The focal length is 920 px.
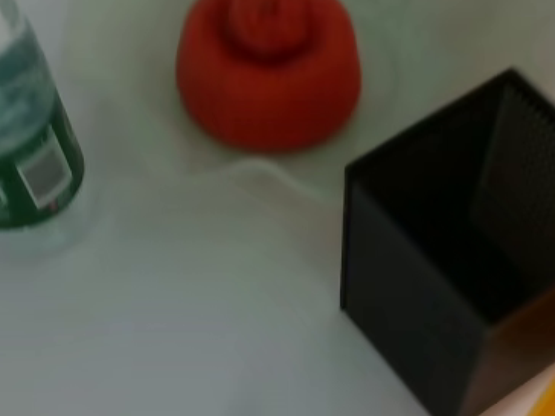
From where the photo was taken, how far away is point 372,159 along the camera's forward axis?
30.2cm

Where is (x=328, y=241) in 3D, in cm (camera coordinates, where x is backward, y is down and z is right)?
(-40.8, 1.5, 2.3)

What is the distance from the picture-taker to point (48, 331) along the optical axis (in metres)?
0.388

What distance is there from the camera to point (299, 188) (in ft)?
1.363

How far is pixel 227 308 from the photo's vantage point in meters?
0.391

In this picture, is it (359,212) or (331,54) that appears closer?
(359,212)

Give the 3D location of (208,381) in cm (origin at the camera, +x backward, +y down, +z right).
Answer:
(-37.3, 7.1, -2.8)

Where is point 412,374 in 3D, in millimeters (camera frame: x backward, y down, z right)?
(-353, 64, 52)

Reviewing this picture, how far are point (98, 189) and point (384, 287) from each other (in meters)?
0.162

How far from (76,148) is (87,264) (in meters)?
0.053

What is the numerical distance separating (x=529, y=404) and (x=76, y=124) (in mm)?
244

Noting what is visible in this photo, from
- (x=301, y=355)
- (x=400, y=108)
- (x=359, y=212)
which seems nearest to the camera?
(x=359, y=212)

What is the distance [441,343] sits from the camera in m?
0.311

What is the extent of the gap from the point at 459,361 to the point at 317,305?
9.7cm

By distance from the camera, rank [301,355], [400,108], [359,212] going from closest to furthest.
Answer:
1. [359,212]
2. [301,355]
3. [400,108]

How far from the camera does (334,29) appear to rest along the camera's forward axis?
41.4 centimetres

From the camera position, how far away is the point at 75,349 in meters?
0.382

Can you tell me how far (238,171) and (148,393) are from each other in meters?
0.114

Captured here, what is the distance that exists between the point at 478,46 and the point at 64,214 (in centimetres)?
20.6

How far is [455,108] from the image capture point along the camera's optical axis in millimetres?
313

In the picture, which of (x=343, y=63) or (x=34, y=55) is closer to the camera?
(x=34, y=55)

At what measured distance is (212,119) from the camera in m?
0.416

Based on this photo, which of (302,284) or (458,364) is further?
(302,284)
